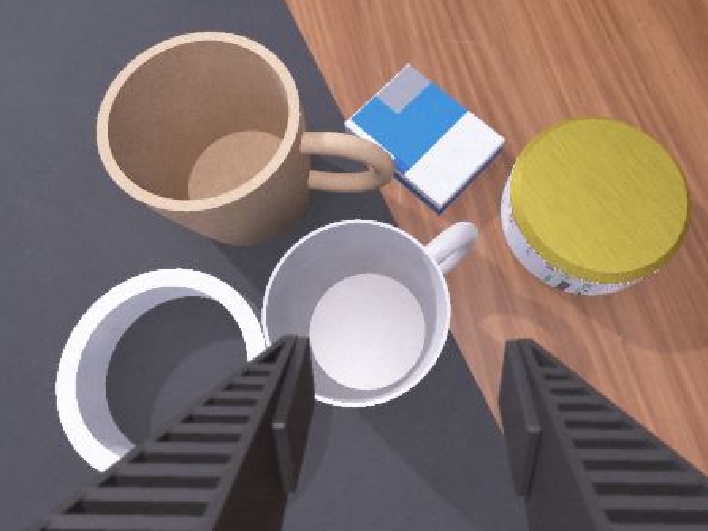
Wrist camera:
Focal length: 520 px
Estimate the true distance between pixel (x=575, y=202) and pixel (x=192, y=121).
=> about 7.6 inches
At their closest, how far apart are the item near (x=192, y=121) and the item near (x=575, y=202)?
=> about 2.2 inches
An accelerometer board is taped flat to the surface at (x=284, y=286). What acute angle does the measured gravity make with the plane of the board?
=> about 3°
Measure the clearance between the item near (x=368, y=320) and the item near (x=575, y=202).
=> about 0.8 inches
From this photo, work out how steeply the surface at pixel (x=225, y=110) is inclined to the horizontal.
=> about 83°
